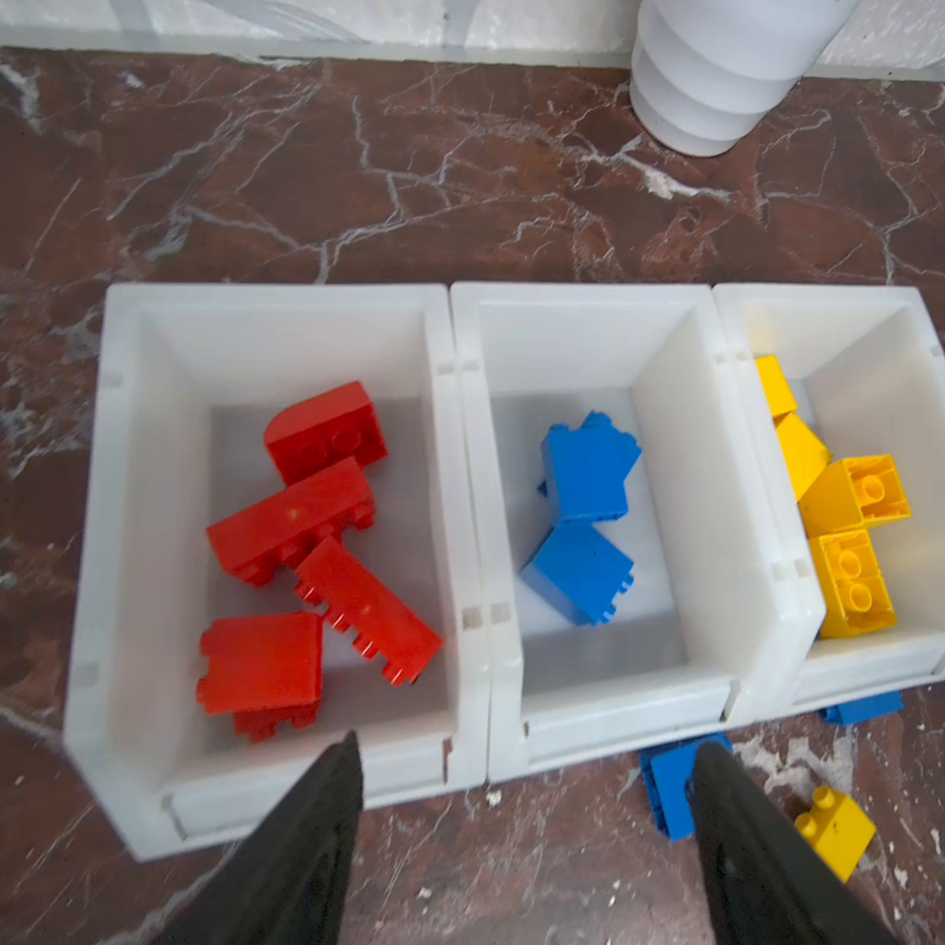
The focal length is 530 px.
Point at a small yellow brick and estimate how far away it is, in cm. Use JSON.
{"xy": [788, 408], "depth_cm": 29.0}
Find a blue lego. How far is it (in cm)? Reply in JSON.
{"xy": [578, 568], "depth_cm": 23.8}
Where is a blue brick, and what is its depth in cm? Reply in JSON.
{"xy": [861, 710], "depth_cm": 26.6}
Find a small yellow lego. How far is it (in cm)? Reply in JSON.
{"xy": [835, 828], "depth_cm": 24.6}
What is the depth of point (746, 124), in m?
0.36
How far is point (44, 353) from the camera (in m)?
0.25
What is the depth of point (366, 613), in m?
0.21
